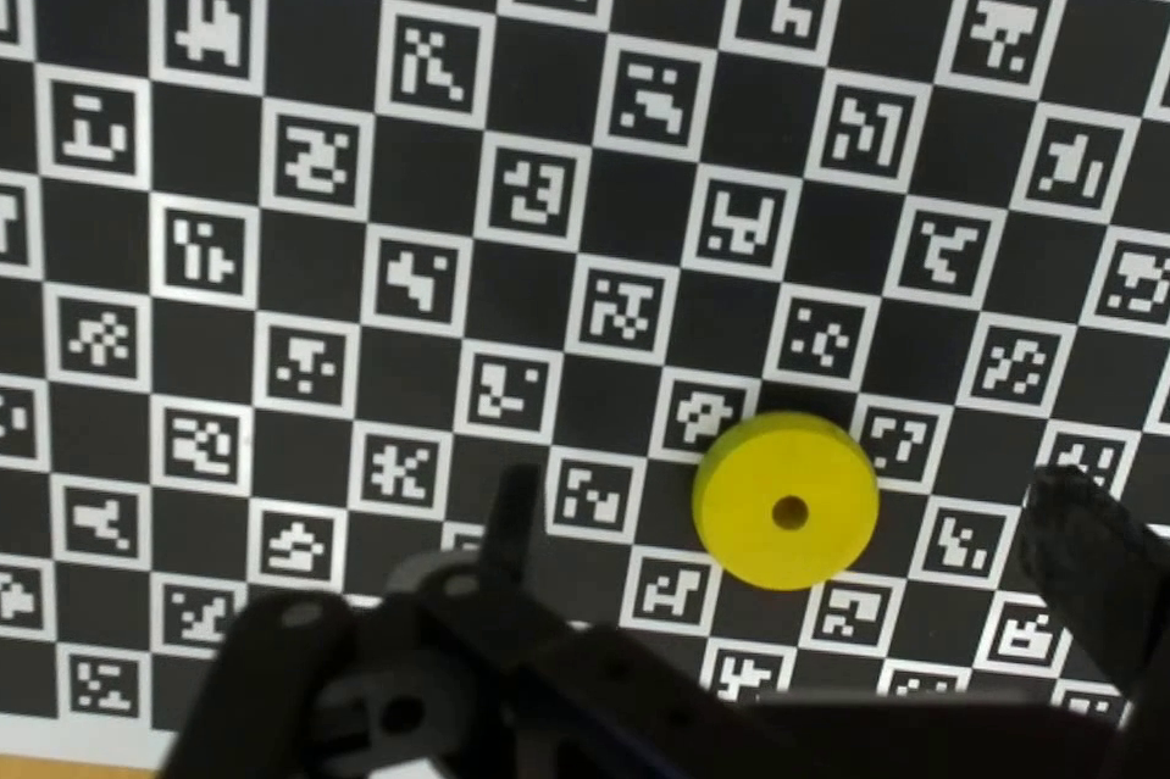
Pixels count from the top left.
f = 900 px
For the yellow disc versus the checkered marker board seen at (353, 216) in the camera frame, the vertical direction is down.
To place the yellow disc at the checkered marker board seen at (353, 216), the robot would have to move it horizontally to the left in the image.
